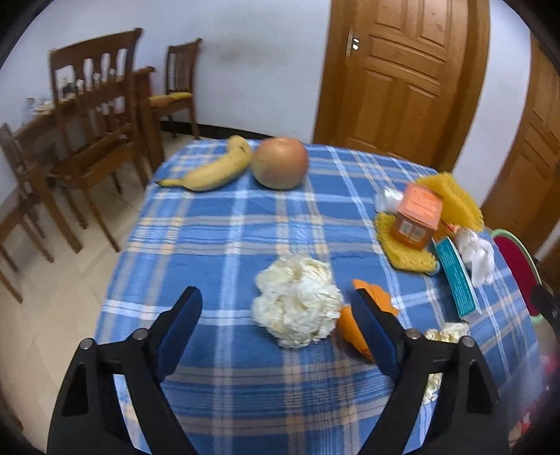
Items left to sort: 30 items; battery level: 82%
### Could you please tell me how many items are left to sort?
30 items

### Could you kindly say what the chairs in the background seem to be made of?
They seem to be made of wood.

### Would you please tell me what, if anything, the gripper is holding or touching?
The gripper does not appear to be holding anything, as its fingers are open.

### Looking at this photo, what's the depth of the crumpled tissue at (298, 299), in inches? Format: JSON
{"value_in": 4.8}

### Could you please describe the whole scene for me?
A table with a blue and white checked covering holds a banana, a round brownish item, and an assortment of crumpled white, orange and yellow things. Two dark gripper fingers reach in from the bottom of the view. Wooden chairs stand on a tiled floor to the left, and there is a wooden door in the background.

